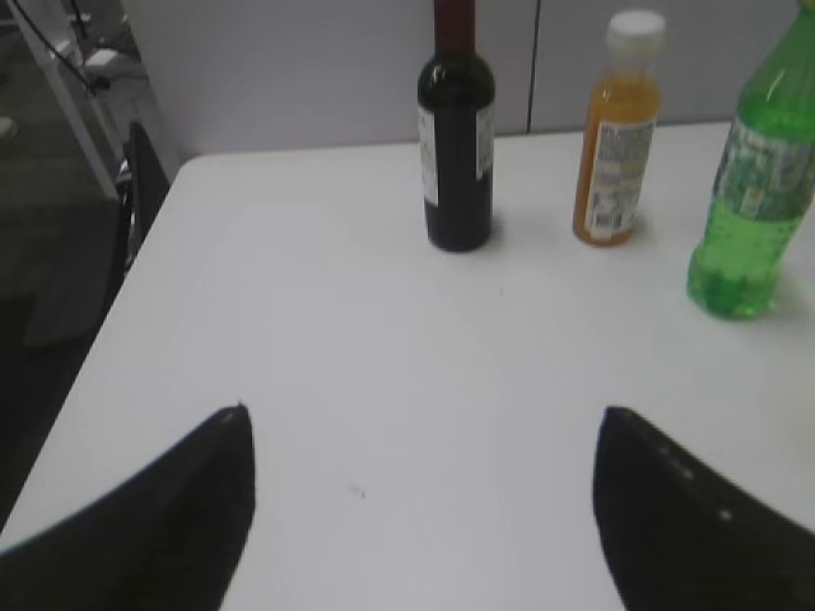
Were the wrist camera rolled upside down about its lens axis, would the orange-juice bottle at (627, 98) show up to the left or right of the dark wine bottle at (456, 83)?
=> left
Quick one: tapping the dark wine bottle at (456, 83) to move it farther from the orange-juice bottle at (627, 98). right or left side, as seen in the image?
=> right
